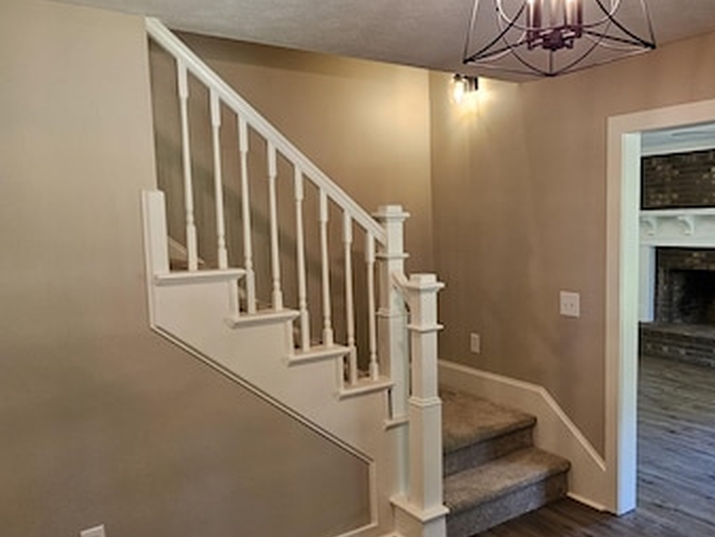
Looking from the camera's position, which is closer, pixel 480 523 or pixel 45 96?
pixel 45 96

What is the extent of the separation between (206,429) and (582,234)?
79.3 inches

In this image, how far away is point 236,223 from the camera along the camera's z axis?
10.8 ft

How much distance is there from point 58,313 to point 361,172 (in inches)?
79.0

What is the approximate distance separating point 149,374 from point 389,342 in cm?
105

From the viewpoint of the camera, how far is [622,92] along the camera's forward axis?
9.33ft

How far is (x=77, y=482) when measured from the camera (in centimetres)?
231

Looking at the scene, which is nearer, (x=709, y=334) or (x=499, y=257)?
(x=499, y=257)

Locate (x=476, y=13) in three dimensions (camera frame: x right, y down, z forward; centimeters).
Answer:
(46, -95, 230)

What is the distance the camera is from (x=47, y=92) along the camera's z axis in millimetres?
2241

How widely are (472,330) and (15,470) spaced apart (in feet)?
8.27

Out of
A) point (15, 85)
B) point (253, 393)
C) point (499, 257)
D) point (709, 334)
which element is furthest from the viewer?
point (709, 334)

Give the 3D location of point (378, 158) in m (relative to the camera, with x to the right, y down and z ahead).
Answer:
(0.16, -0.68, 3.85)

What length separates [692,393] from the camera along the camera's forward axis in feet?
16.5

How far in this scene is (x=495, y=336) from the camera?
12.1 feet

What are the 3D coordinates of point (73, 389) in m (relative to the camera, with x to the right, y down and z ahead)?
(-0.99, 0.43, 2.29)

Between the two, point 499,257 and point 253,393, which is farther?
point 499,257

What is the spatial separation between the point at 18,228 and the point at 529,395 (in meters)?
2.62

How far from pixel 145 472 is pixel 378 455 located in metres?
1.04

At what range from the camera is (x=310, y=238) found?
3605 mm

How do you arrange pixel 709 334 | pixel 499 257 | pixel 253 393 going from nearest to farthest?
pixel 253 393, pixel 499 257, pixel 709 334

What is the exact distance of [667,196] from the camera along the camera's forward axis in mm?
6512

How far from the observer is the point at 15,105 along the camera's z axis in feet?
7.20
